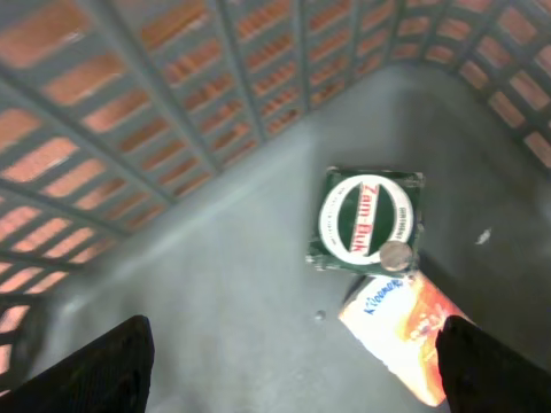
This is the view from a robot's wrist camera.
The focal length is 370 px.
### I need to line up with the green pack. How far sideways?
right 1.8 in

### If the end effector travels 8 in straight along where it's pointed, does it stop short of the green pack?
no

